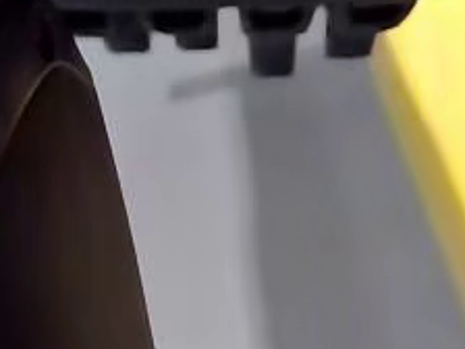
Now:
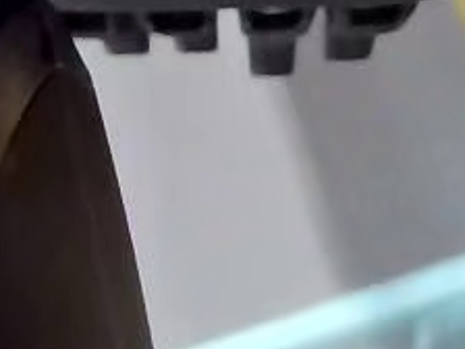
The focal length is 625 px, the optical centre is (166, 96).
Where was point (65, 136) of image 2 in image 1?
on the gripper
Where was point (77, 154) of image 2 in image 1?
on the gripper
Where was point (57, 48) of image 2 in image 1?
on the gripper
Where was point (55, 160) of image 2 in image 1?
on the gripper
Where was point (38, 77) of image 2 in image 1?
on the gripper
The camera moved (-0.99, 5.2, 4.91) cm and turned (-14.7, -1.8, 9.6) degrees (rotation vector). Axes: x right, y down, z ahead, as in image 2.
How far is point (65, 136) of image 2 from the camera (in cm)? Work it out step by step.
In image 1: it moves with the camera, so can't triangulate
Depth by eye: about 7.2 cm
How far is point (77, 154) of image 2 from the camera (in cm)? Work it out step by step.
In image 1: it moves with the camera, so can't triangulate
Depth by eye: about 7.4 cm
